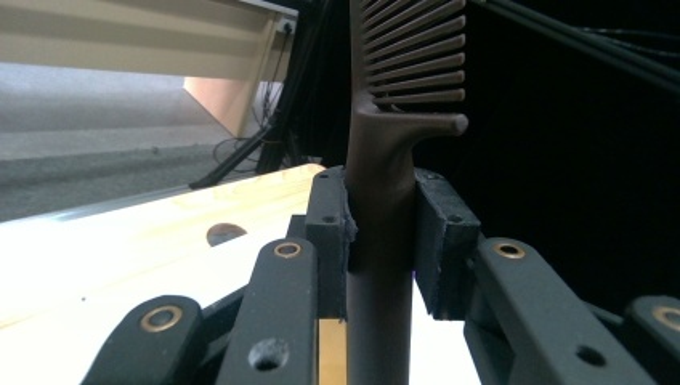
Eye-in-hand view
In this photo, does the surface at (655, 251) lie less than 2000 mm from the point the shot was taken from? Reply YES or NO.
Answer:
YES
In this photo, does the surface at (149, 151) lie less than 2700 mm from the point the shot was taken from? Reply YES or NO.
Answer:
YES
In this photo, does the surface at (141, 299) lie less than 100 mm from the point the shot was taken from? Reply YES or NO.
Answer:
NO
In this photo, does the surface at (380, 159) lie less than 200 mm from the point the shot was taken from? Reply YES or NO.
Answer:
YES
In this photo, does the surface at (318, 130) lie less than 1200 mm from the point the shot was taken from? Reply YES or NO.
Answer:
NO
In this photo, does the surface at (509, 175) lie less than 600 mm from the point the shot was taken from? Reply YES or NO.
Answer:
NO
